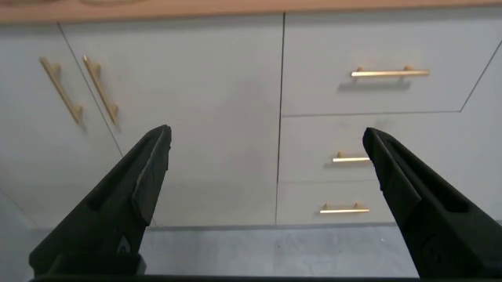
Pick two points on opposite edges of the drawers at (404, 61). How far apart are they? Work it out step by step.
True size: about 36.4 cm
Edge pixels: (284, 64), (490, 59)
Size in the image = sqrt((490 - 284)^2 + (64 - 59)^2) = 206 px
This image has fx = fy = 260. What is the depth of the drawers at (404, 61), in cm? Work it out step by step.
Depth = focal length * true size / size in the image = 260 * 36.4 / 206 = 45.9 cm
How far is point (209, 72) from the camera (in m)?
0.460
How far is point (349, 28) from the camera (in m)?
0.412
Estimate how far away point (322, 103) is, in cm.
50.7
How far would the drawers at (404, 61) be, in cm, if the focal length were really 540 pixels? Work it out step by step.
Depth = focal length * true size / size in the image = 540 * 36.4 / 206 = 95.4 cm
